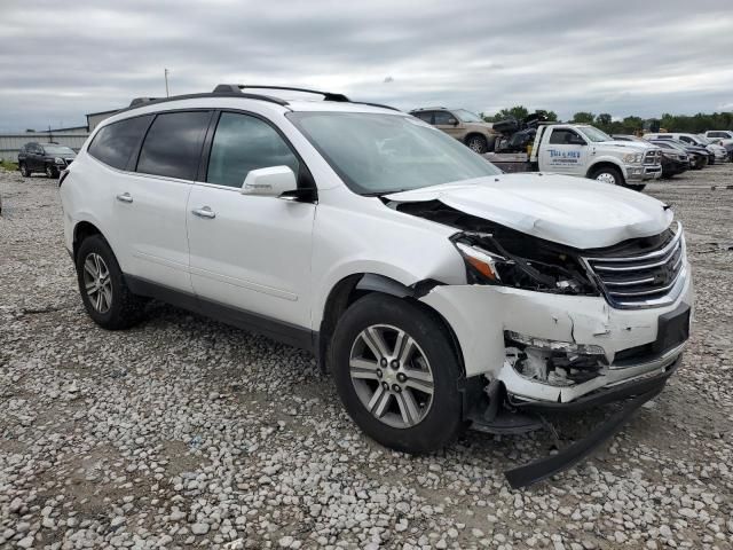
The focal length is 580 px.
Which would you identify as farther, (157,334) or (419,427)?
(157,334)

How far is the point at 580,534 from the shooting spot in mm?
2475

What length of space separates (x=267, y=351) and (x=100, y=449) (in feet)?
4.97

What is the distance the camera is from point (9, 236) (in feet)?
34.8

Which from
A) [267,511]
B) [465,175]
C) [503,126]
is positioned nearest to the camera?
[267,511]

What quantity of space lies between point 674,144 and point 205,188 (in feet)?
85.2

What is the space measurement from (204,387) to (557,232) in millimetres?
2520

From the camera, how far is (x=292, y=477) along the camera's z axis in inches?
114

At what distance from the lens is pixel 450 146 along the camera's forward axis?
4.31 m

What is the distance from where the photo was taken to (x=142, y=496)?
9.11ft

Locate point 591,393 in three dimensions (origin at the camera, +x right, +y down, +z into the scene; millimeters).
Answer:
(1025, 540, 2654)

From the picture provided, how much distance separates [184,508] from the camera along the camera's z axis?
268cm

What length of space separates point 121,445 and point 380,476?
146 cm

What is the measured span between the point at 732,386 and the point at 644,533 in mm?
1858

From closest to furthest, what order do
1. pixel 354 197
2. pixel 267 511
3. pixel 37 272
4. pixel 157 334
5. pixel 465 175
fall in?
pixel 267 511, pixel 354 197, pixel 465 175, pixel 157 334, pixel 37 272

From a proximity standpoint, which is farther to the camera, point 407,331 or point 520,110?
point 520,110

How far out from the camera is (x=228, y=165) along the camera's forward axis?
3.85m

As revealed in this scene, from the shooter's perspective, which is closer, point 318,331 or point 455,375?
point 455,375

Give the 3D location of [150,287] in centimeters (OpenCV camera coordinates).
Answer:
(-164, 9, 443)

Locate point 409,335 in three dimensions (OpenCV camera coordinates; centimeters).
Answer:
(21, 29, 282)

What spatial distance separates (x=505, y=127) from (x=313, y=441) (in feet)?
60.0

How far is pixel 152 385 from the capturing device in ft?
13.0

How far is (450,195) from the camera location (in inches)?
117
